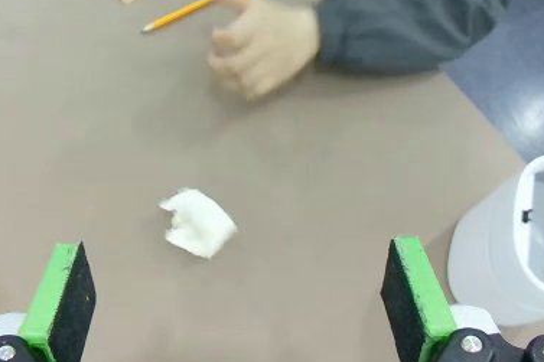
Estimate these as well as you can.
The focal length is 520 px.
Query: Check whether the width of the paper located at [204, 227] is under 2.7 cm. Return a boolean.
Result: false
